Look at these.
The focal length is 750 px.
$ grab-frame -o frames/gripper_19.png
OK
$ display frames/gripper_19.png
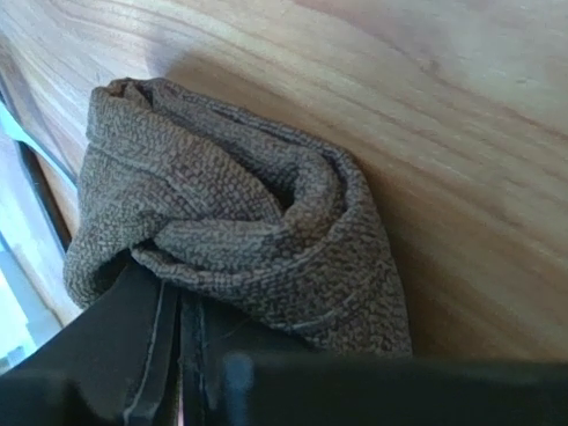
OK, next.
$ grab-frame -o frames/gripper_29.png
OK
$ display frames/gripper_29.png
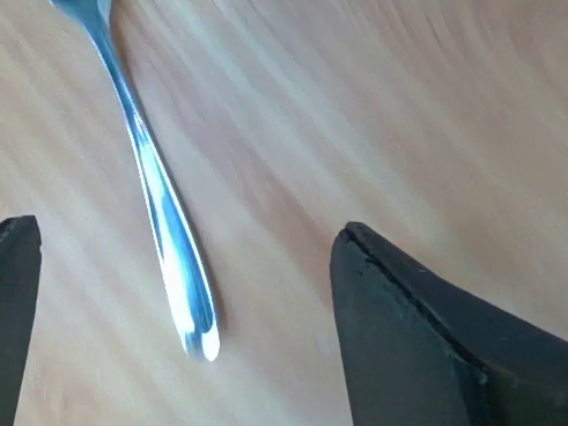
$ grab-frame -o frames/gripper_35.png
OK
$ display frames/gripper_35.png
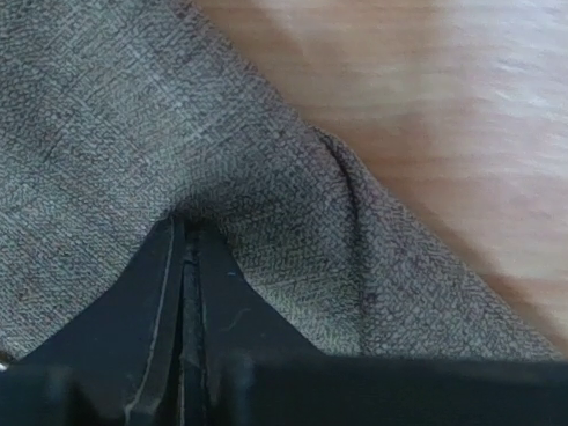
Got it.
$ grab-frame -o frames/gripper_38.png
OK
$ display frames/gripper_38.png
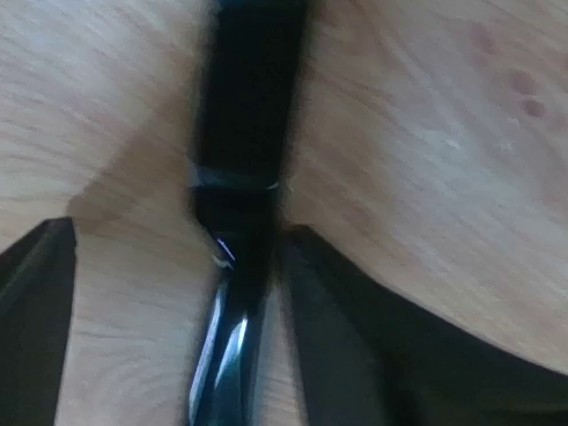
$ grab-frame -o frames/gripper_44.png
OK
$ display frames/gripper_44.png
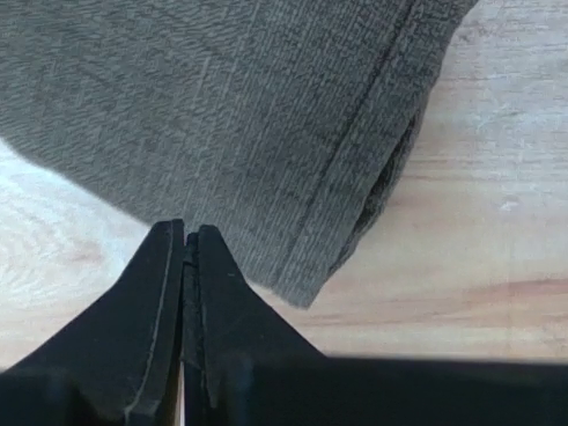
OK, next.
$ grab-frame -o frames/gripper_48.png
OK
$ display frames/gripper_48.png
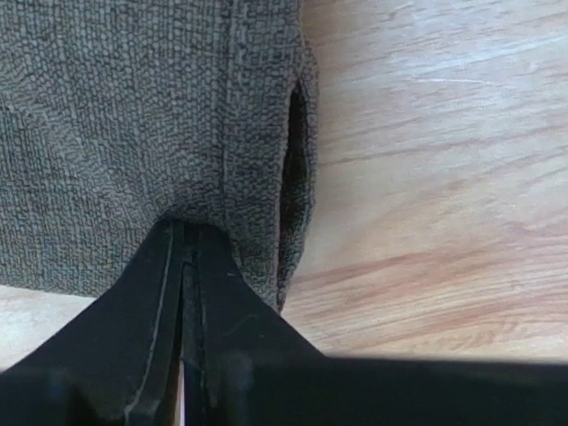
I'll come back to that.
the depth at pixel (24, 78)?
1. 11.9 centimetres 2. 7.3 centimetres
1.
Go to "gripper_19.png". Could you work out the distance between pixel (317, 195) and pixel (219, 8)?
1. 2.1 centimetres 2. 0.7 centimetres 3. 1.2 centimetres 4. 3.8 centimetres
4.
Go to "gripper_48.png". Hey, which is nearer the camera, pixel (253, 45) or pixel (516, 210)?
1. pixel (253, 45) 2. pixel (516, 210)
1.
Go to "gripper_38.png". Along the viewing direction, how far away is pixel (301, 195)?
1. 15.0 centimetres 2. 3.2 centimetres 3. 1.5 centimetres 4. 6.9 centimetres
1.
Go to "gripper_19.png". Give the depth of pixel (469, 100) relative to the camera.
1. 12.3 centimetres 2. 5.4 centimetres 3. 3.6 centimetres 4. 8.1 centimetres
4.
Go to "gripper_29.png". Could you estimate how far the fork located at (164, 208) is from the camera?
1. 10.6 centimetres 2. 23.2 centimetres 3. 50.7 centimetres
2.
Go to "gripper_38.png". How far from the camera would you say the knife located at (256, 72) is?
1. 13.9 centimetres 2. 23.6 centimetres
1.
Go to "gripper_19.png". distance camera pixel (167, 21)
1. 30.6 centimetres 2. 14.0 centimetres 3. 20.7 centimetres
2.
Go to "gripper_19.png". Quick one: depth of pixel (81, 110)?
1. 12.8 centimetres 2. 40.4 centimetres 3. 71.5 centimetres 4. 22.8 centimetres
4.
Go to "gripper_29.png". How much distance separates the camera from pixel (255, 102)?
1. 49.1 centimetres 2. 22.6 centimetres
2.
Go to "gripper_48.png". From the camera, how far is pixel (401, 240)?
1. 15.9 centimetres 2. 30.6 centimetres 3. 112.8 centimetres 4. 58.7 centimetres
1.
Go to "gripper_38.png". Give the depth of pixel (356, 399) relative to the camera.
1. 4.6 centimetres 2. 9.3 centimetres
2.
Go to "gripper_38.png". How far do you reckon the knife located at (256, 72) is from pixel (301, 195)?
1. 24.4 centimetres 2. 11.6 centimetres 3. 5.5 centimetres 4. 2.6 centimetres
4.
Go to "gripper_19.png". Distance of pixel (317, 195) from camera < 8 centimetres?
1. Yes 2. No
2.
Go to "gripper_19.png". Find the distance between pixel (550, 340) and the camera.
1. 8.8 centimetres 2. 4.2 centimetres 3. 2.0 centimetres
1.
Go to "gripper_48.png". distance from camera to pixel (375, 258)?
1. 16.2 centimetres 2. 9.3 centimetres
1.
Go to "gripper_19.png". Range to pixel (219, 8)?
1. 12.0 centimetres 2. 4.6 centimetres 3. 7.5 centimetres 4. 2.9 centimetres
1.
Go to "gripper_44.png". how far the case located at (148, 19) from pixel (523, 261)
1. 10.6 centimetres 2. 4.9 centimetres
1.
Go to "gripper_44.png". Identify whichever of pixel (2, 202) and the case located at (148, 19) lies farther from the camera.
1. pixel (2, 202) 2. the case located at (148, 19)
1.
